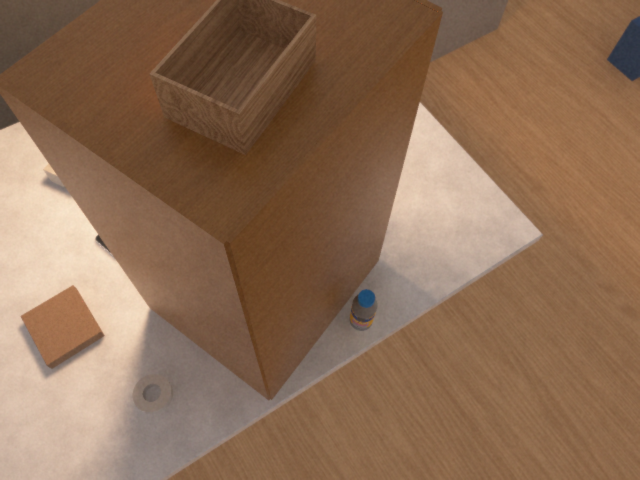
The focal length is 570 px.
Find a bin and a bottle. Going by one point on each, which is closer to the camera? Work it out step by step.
Bin: pixel (235, 68), depth: about 55.8 cm
Bottle: pixel (363, 310), depth: about 100.5 cm
Comparison: 55.8 < 100.5
Closer to the camera: bin
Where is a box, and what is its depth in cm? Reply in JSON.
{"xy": [62, 326], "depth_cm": 105.3}
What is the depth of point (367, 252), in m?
1.004
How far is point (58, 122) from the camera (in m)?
0.527
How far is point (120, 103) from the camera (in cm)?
53.9
